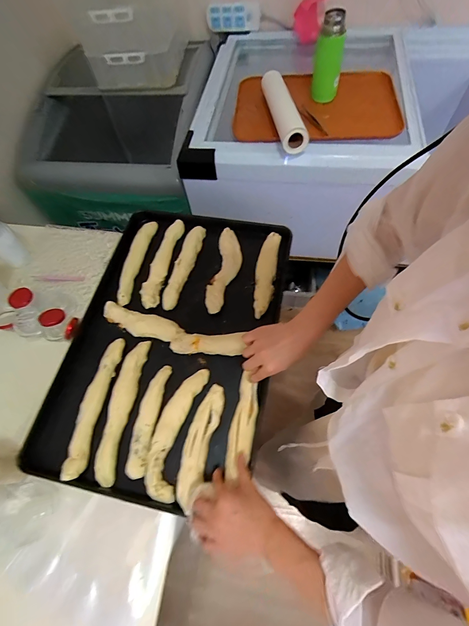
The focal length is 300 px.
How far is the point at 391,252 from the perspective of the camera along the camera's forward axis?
40.1 centimetres

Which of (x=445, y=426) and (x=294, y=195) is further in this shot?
(x=294, y=195)

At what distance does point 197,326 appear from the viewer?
2.068 ft

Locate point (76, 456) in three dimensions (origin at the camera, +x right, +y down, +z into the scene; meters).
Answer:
(-0.271, 0.246, 0.518)

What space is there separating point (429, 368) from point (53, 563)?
603 millimetres

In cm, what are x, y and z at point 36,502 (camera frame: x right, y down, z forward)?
(-32.3, 30.8, 49.2)

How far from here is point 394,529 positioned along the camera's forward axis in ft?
0.90

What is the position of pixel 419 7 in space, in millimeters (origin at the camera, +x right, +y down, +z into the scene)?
(598, -988, 980)

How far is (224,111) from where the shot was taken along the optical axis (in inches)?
35.73

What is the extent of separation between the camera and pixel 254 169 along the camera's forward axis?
801 millimetres

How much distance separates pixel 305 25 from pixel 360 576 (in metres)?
1.43

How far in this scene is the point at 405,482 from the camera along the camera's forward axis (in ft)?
0.68

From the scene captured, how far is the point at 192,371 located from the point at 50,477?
29.2 centimetres

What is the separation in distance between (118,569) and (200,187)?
843mm

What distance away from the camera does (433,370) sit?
0.20m

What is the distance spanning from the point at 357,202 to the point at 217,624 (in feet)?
4.86

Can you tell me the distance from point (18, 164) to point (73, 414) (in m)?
0.84

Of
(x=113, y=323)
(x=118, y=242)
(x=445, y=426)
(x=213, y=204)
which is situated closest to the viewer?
(x=445, y=426)

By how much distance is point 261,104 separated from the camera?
2.976 ft

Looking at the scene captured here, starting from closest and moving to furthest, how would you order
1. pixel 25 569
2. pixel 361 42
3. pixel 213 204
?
pixel 25 569, pixel 213 204, pixel 361 42

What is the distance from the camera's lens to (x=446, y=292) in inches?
7.56

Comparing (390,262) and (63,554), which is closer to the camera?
(390,262)

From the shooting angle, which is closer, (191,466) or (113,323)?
(191,466)
